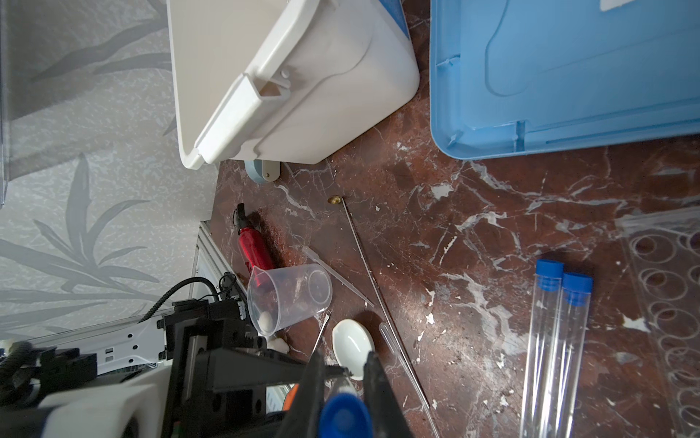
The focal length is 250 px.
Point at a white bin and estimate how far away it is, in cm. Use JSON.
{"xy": [290, 75], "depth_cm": 17.8}
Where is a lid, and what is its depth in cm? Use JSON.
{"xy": [550, 75], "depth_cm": 18.6}
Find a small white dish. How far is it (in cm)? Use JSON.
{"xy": [353, 344], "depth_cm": 31.0}
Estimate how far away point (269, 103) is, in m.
0.166
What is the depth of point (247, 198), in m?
0.532
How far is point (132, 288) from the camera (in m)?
0.684
